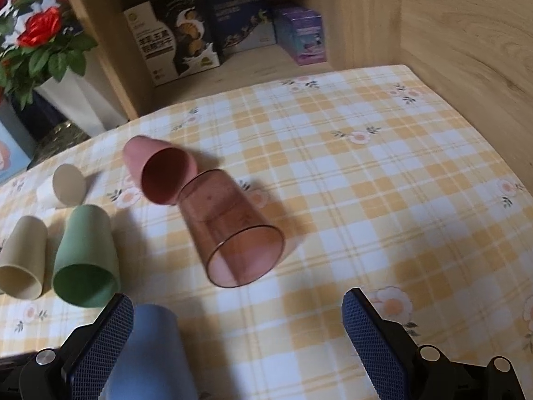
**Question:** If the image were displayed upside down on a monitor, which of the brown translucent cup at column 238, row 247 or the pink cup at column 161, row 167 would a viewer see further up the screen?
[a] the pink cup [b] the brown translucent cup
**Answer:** b

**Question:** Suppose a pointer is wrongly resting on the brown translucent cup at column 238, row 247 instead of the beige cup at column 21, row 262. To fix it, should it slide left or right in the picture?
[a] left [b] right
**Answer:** a

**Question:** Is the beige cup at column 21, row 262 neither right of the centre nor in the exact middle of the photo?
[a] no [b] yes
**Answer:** b

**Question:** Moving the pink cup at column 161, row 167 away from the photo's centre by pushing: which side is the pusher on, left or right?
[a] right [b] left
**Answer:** a

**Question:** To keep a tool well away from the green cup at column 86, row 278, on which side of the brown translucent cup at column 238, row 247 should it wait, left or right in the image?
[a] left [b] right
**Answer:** b

